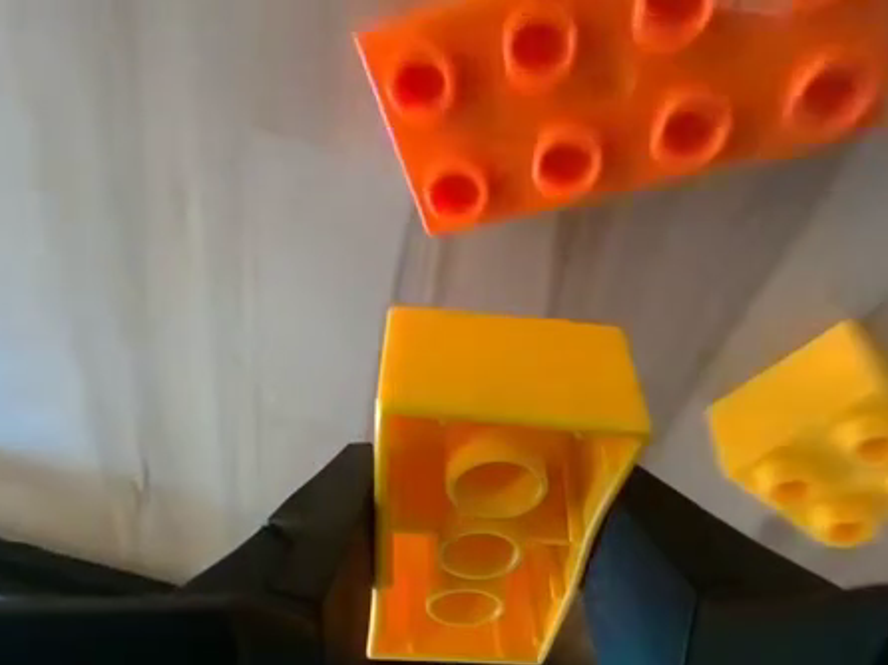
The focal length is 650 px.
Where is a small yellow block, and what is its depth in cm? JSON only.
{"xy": [843, 433], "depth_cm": 10.9}
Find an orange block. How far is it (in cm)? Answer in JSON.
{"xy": [632, 98], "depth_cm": 8.1}
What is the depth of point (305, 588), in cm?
6.1
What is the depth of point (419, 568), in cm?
9.6
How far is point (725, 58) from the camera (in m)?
0.077
